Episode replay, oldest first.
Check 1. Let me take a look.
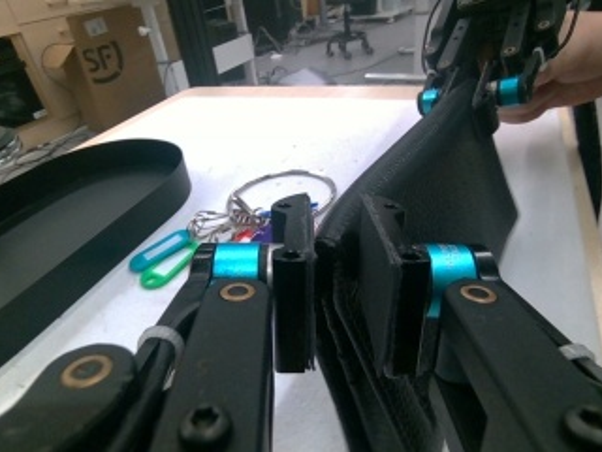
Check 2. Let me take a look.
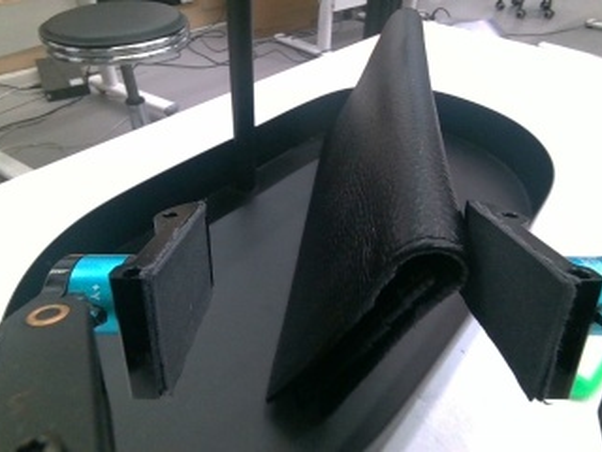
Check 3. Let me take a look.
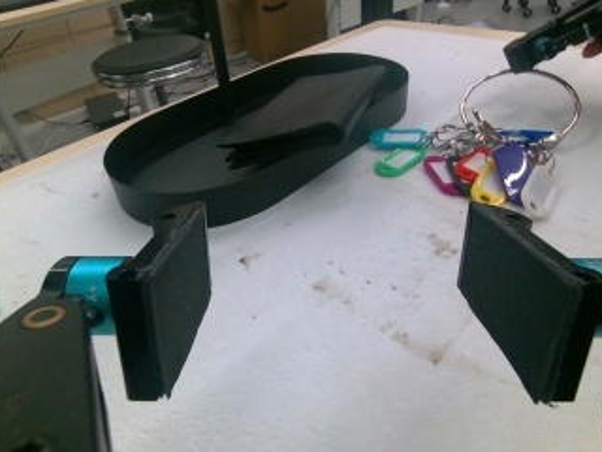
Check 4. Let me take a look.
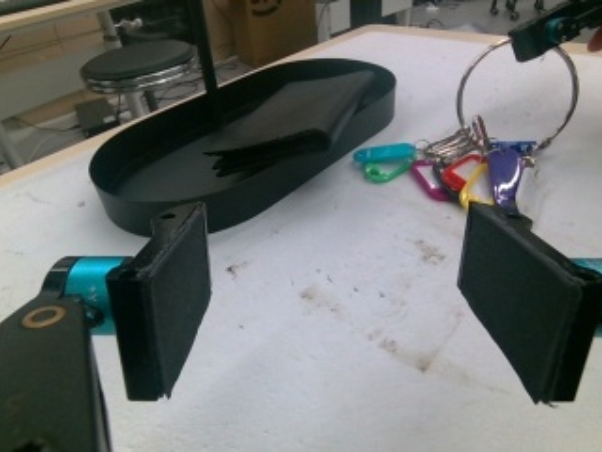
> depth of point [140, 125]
0.36 metres
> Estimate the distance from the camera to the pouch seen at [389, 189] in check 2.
0.12 metres
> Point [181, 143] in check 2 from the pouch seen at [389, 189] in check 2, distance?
0.24 metres
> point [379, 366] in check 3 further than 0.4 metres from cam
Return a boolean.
false
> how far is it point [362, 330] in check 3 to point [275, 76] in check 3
0.33 metres
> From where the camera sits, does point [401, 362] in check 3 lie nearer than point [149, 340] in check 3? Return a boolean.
false
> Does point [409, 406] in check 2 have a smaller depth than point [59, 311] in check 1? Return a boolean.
true
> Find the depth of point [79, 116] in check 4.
2.08 metres
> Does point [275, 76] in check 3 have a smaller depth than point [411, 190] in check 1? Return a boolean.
false
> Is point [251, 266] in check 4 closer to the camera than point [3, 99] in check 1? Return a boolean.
true
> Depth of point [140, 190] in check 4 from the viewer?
0.33 metres
